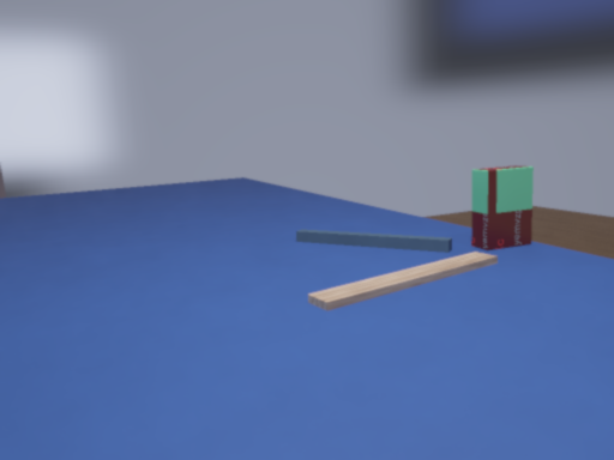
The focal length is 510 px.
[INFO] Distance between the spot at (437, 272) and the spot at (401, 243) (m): 0.112
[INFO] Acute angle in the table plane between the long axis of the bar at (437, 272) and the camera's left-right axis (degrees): 33
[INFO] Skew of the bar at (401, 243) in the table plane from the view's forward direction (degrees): 58
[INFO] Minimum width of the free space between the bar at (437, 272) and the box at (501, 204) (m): 0.032
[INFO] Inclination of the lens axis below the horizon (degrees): 11
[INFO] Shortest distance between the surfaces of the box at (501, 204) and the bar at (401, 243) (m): 0.025
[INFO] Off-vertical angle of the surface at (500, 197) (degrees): 0
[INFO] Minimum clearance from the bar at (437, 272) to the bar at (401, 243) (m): 0.032
